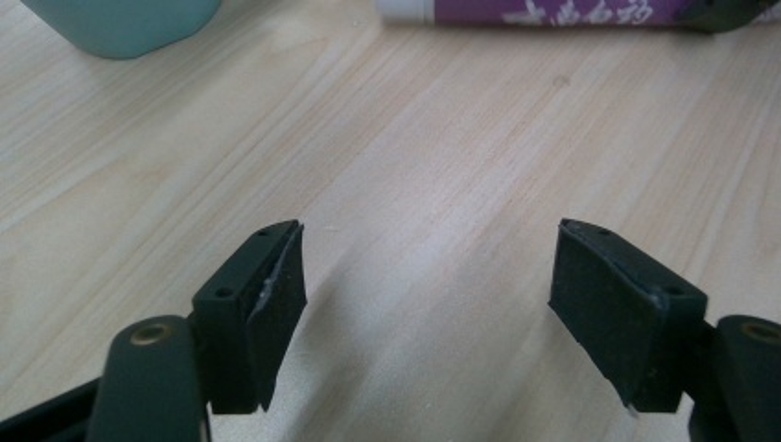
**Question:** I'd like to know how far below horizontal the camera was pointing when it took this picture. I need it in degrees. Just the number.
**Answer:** 66

